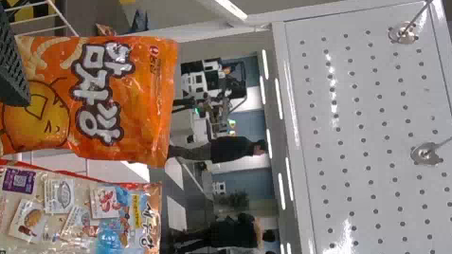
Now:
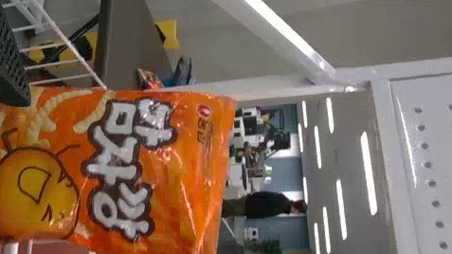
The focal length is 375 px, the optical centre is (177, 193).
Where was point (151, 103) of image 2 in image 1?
[114, 45]
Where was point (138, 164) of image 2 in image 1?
[109, 88]
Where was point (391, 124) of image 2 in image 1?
[285, 53]
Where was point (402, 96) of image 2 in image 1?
[292, 33]
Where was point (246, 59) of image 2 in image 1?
[201, 11]
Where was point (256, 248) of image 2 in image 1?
[224, 202]
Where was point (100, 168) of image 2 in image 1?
[83, 92]
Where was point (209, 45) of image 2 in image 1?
out of view
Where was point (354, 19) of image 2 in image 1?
out of view
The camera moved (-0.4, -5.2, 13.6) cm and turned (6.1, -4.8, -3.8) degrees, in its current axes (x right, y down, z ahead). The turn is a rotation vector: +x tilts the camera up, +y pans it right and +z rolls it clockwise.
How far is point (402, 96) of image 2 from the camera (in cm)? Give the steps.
Same point in image 1: (292, 33)
Lens distortion: small
Corrected for the turn = (292, 33) rotated by (-6.1, 4.8, 3.8) degrees = (331, 83)
Disparity in x = 331 − 402 = -71 px
Pixels from centre = 331 − 177 = 154 px
Depth = (focal length × move right − pixels from centre × move ahead) / disparity = (375 × (-0.4) − 154 × 13.6) / (-71) = (-150 − 2094.4) / (-71) = -2244.4 / (-71) = 31.6 cm
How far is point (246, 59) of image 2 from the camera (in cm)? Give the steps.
Same point in image 1: (201, 11)
Lens distortion: small
Corrected for the turn = (201, 11) rotated by (-6.1, 4.8, 3.8) degrees = (241, 59)
Disparity in x = 241 − 246 = -5 px, too small to triangulate
Estimated depth ≈ 184.9 cm
